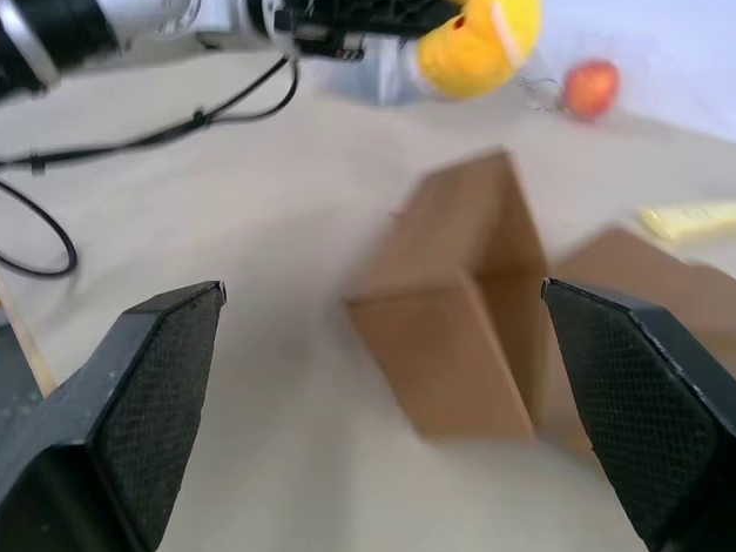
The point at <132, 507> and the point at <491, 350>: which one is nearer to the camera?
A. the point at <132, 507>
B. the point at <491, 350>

A

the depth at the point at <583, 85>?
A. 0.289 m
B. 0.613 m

B

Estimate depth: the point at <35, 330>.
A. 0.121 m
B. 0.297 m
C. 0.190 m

B

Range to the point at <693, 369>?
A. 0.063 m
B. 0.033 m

A

